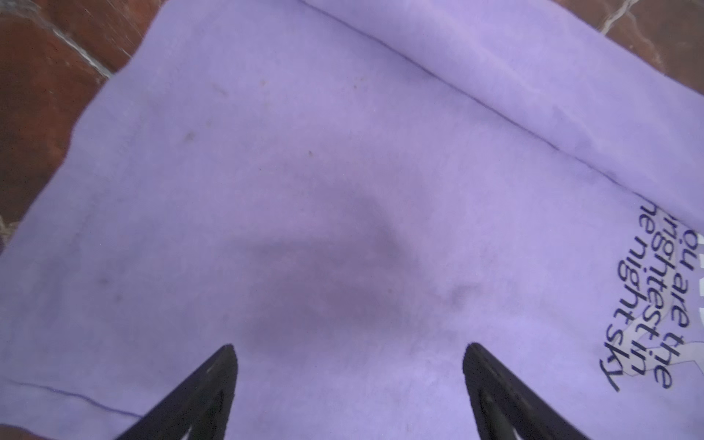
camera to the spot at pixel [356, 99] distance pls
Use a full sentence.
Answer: The range from the camera to the spot at pixel [356, 99] is 14.0 cm.
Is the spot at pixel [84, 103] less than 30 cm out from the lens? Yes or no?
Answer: Yes.
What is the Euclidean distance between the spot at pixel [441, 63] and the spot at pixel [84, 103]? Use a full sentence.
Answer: The distance from the spot at pixel [441, 63] to the spot at pixel [84, 103] is 18.9 cm.
